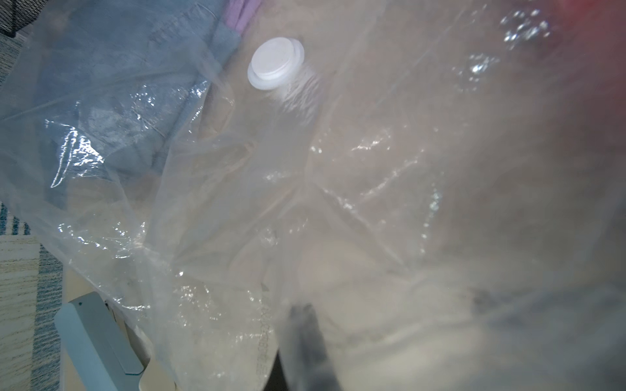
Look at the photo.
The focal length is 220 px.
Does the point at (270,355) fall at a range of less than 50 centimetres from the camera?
Yes.
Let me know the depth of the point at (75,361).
About 22.9 centimetres.
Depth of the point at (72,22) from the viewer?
About 24.8 centimetres.
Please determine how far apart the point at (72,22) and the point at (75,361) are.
About 35.0 centimetres.
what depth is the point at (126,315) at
About 27.7 centimetres.
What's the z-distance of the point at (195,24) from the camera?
About 24.9 centimetres.
